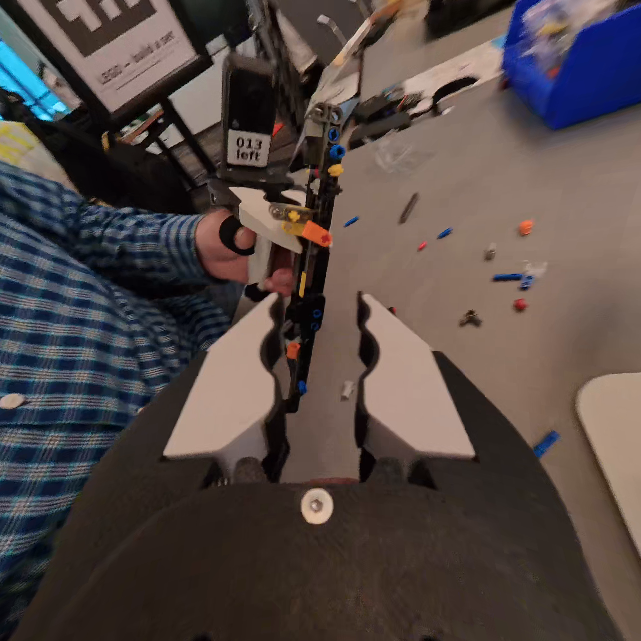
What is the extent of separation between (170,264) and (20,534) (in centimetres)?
26.0

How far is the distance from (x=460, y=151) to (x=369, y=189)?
14.5cm

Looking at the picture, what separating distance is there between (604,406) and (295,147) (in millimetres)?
3146

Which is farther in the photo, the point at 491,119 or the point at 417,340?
the point at 491,119

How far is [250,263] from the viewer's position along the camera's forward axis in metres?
0.249

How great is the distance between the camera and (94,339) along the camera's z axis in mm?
247

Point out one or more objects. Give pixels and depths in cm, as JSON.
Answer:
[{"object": "short grey side beam", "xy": [282, 210], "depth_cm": 14.7}, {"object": "blue plaid sleeve", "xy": [150, 245], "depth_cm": 32.4}, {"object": "blue plastic bin", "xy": [572, 79], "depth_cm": 30.7}]

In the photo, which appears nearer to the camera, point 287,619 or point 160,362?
point 287,619

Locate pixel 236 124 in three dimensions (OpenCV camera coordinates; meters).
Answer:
(-0.073, -0.171, 0.234)

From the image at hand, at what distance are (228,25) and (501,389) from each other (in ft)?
13.106

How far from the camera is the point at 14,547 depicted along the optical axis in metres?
0.170

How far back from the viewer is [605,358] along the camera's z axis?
199 mm

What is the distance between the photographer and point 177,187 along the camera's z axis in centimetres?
142.7

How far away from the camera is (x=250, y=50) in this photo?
294.5 cm

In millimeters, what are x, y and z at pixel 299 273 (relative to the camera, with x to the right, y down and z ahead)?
(-13, -29, 165)

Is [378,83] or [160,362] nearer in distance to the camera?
[160,362]

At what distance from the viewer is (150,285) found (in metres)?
0.367

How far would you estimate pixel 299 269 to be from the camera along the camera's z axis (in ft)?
0.544
